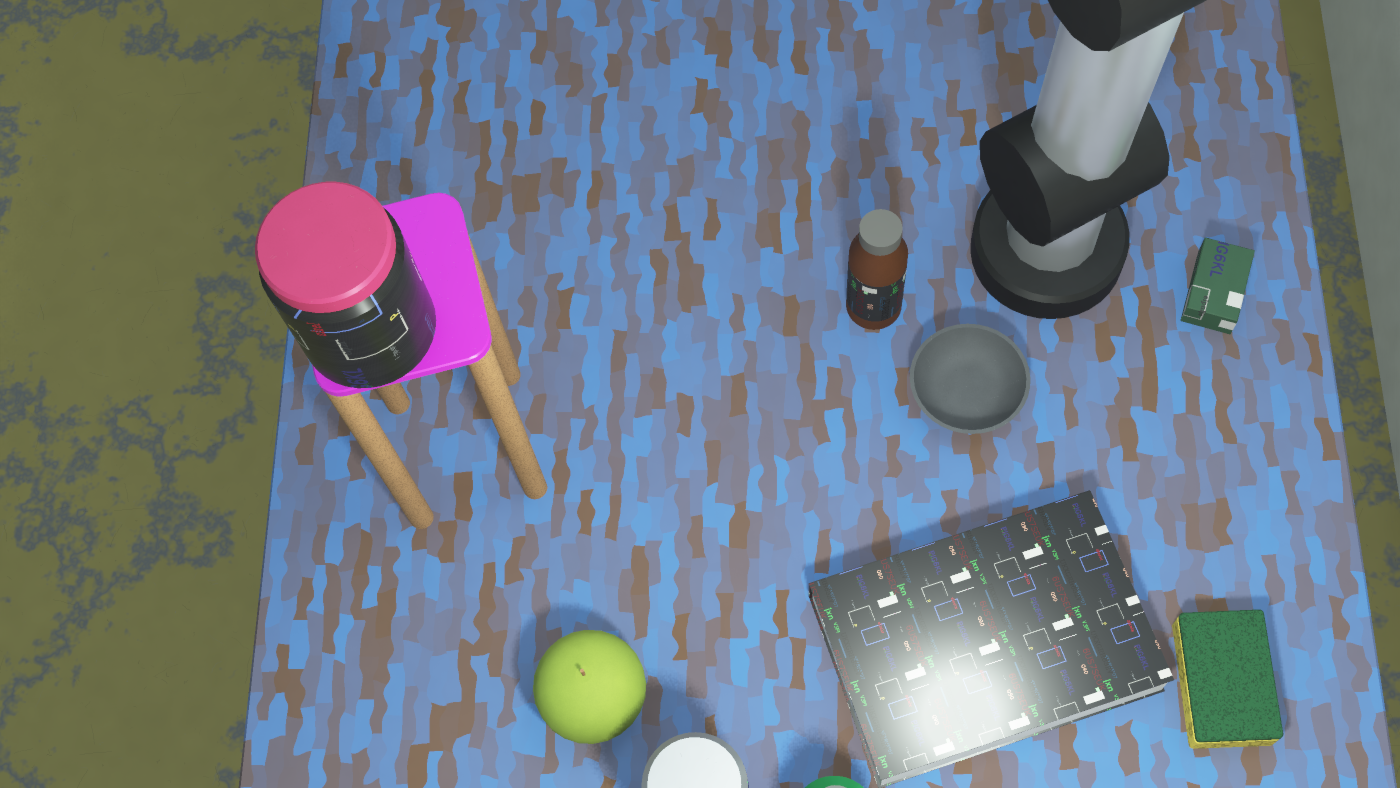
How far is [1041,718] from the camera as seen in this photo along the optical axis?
1.158 metres

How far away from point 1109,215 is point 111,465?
132.5 centimetres

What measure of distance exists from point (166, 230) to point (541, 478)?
1.169 metres

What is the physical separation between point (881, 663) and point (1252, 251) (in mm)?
425

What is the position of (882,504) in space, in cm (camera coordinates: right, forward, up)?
(13.3, 125.7, -8.0)

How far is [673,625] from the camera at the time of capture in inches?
48.44

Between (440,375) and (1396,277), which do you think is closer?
(440,375)

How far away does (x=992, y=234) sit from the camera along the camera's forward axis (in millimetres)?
1298

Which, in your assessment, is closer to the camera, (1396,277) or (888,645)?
(888,645)

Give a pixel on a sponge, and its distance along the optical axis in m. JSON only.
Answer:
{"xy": [1227, 679], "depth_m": 1.166}

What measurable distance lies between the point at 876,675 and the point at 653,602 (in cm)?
17.1

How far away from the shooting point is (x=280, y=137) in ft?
7.469

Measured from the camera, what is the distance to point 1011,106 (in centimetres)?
138.0

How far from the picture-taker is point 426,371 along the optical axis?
1.029m

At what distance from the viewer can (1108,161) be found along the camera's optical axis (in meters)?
1.138

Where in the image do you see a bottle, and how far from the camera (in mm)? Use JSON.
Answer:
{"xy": [876, 271], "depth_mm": 1227}

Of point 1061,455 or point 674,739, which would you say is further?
point 1061,455

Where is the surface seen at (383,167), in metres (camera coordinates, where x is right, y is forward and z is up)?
(-0.254, 1.389, 0.182)

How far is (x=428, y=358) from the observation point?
3.381 ft
